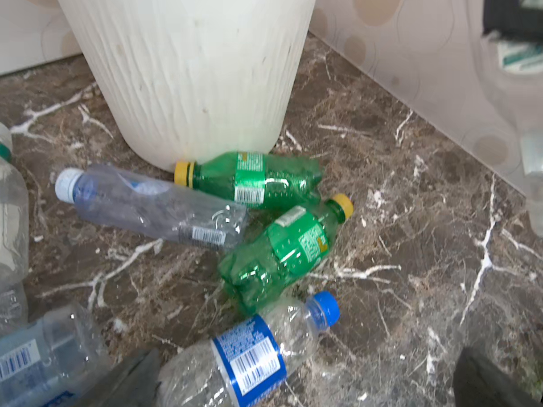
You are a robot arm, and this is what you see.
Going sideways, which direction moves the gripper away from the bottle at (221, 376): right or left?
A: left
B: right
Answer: B
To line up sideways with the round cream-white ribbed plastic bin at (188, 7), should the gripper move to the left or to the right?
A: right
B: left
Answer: B
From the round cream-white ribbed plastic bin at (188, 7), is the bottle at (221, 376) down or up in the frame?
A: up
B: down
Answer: B
